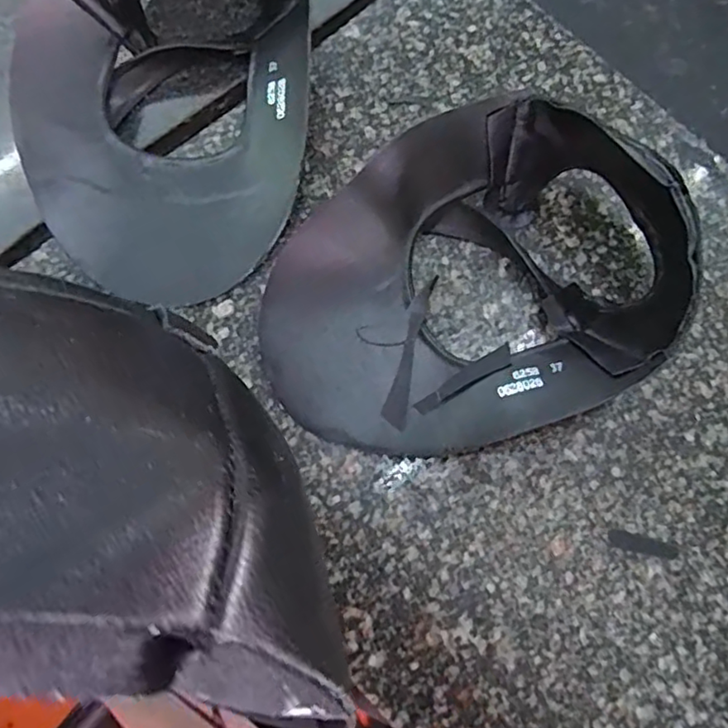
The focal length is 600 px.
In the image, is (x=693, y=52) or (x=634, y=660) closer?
(x=634, y=660)

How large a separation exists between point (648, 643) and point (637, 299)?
0.570ft

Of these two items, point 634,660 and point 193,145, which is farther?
point 193,145

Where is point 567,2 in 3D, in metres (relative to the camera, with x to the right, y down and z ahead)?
(0.141, -0.250, 0.397)

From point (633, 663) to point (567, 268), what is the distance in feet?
0.660

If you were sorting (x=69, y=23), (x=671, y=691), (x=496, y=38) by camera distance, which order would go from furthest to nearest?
(x=496, y=38)
(x=69, y=23)
(x=671, y=691)

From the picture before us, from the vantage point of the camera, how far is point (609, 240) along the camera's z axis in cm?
33.7

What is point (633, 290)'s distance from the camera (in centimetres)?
32.9

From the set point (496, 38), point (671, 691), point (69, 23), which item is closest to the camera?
point (671, 691)

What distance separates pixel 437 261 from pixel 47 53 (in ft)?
0.784

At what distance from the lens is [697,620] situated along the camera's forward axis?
0.951 feet

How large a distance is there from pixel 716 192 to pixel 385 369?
226 mm

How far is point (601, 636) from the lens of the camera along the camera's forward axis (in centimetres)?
28.8

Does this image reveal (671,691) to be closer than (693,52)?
Yes

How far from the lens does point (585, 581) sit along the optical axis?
11.55 inches

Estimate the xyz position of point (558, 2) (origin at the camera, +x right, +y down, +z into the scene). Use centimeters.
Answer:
(13.4, -24.9, 39.6)

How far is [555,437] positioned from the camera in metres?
0.310

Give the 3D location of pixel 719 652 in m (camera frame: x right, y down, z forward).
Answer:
(0.169, 0.137, 0.287)

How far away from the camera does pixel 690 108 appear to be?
38.0 cm

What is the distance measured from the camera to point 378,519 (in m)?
0.302

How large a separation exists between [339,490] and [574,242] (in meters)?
0.190

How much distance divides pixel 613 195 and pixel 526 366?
12.9cm

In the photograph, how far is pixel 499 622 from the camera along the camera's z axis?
0.950 ft
